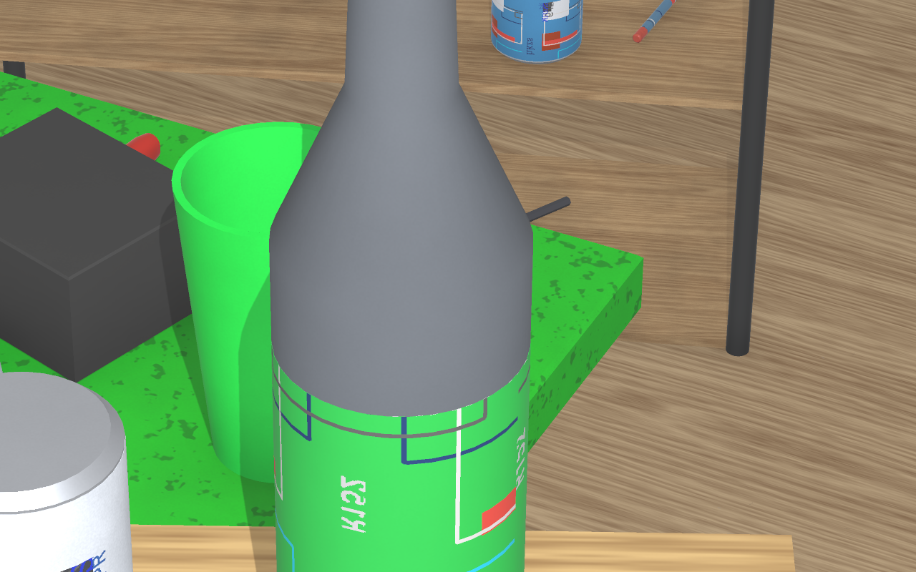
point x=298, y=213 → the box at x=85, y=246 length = 27.4 cm
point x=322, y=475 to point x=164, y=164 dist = 37.9 cm
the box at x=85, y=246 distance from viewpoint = 126.3 cm
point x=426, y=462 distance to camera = 102.3 cm
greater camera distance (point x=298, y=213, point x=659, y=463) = point x=659, y=463
